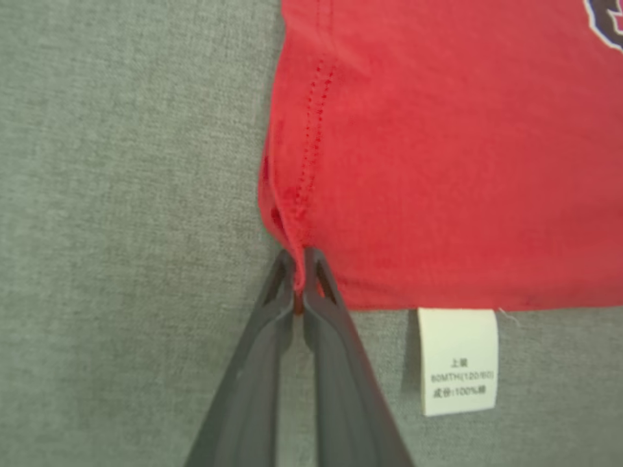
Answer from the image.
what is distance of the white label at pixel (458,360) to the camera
10.0 cm, roughly.
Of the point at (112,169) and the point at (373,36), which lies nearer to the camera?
It looks like the point at (112,169) is nearer.
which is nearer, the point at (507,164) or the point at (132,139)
The point at (132,139), I think.
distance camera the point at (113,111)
8.2 cm from the camera.
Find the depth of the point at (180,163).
I'd say 8.6 cm.
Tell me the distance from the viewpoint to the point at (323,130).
9.6 cm.
